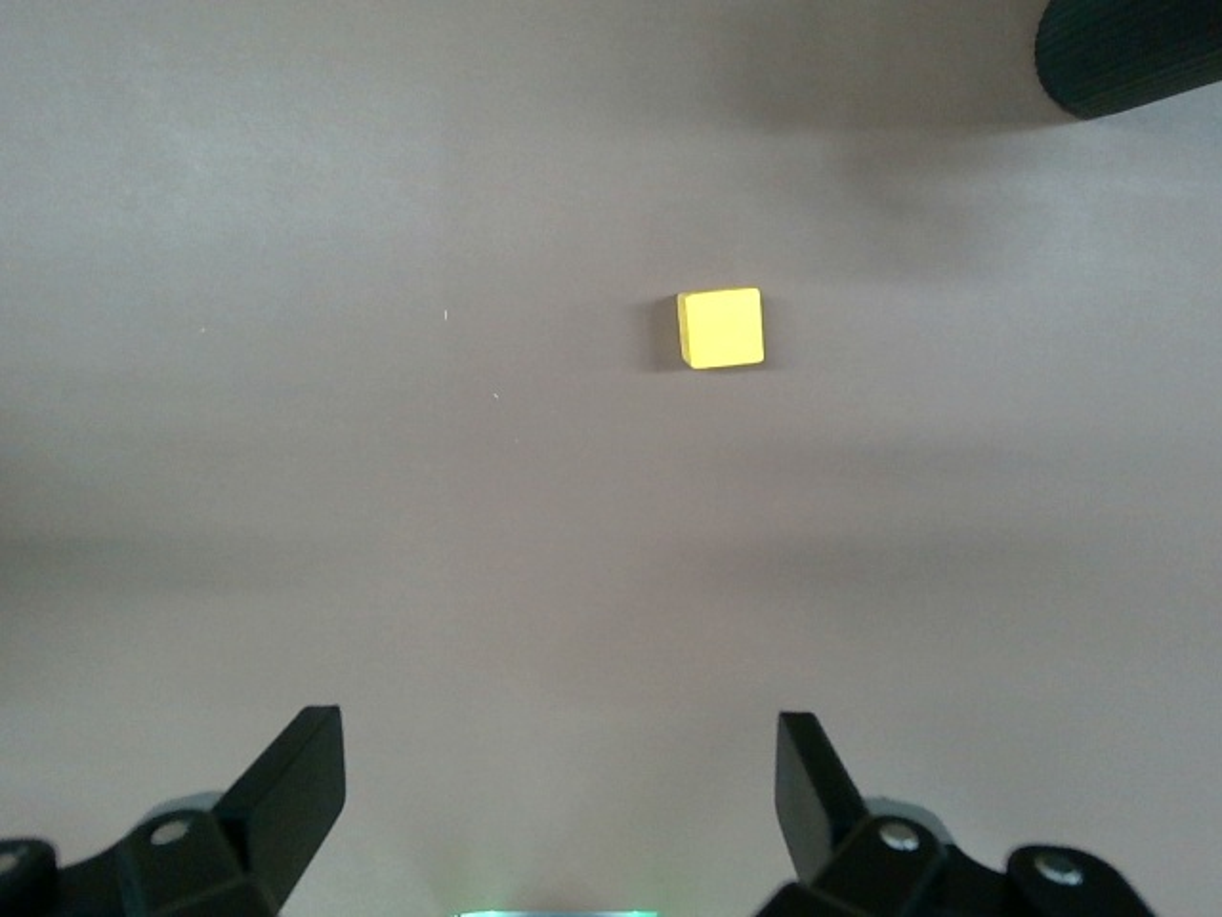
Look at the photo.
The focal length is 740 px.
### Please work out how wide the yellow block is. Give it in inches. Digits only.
2

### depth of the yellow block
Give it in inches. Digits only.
19

